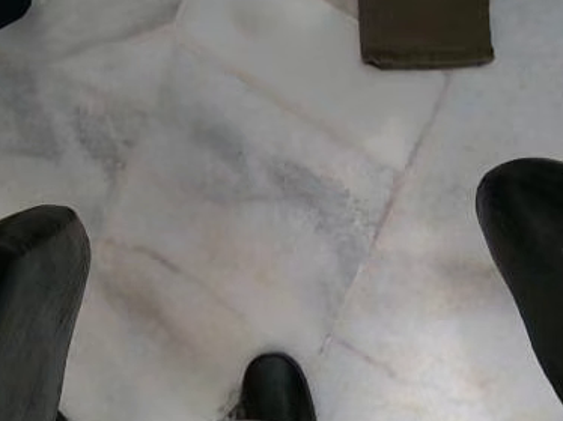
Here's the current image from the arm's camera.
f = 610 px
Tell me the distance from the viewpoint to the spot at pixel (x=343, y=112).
0.658 m
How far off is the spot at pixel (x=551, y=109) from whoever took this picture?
0.646 m
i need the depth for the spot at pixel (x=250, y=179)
0.656 m
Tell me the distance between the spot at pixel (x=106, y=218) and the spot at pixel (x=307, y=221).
0.224 m
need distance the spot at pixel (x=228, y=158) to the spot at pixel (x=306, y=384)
0.253 m
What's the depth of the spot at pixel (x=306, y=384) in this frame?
0.618 m
